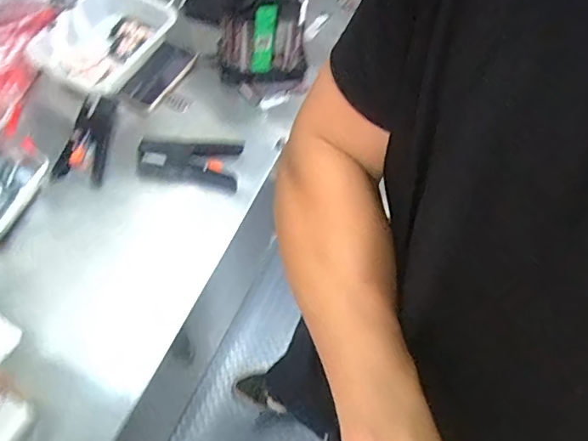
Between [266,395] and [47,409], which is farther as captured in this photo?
[266,395]

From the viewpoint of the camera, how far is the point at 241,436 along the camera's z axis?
1359mm

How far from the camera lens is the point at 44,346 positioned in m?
0.655

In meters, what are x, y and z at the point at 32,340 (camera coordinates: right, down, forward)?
(-0.358, 0.165, 0.653)

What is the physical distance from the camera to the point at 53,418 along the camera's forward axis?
60.5 centimetres

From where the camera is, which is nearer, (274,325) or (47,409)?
(47,409)

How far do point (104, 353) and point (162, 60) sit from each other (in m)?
0.544

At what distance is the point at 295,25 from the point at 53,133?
0.444m

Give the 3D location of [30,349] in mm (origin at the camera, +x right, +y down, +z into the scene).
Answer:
(-358, 176, 645)

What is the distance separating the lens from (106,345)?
27.00 inches

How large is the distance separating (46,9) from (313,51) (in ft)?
1.694

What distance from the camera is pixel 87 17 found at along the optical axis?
35.44 inches

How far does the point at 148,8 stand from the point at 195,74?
201 mm

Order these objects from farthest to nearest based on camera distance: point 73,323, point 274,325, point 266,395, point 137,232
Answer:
1. point 274,325
2. point 266,395
3. point 137,232
4. point 73,323

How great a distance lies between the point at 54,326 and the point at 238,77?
0.533 meters

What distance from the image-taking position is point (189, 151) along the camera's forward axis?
80.5cm

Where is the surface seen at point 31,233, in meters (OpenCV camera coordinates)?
(-0.395, 0.020, 0.714)

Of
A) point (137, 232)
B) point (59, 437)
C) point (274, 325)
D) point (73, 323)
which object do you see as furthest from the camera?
point (274, 325)

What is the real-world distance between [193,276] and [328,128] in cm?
42.5

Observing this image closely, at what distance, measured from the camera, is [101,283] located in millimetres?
727

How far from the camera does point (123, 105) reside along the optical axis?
85.7cm

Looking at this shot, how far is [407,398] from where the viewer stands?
32.0cm

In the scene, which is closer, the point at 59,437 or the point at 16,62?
the point at 59,437
